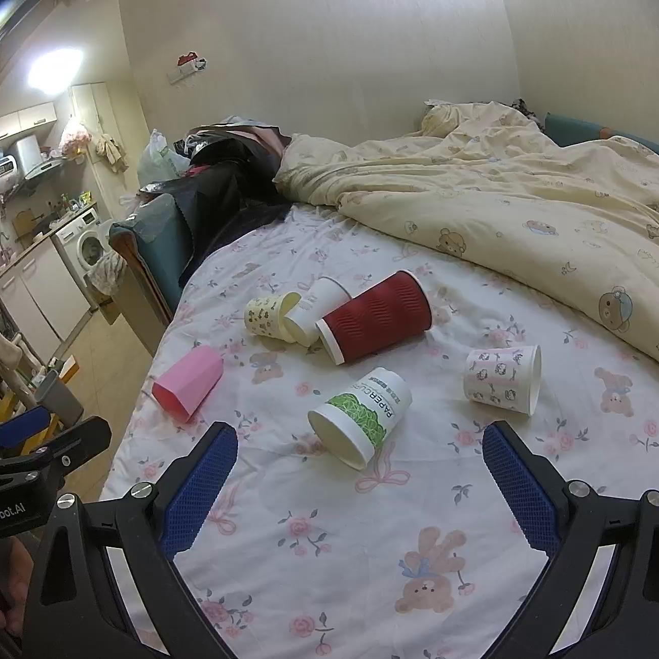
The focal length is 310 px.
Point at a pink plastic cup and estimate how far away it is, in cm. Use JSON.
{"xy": [184, 385], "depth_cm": 33.1}
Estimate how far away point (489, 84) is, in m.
1.108
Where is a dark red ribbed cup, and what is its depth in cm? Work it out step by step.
Location: (393, 312)
Edges: (324, 344), (424, 294)
Size in the image = √((424 − 324)² + (344 − 294)²) = 112 px
Actual size ≈ 13.0 cm
Depth = focal length × actual size ÷ size in the image = 310 × 13.0 ÷ 112 = 36.0 cm
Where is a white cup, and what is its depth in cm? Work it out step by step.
Location: (356, 419)
Edges: (338, 394), (389, 432)
Size in the image = √((389 − 338)² + (432 − 394)²) = 64 px
Actual size ≈ 5.6 cm
Depth = focal length × actual size ÷ size in the image = 310 × 5.6 ÷ 64 = 27.1 cm
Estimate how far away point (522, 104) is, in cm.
108.6
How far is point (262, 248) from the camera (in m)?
0.680
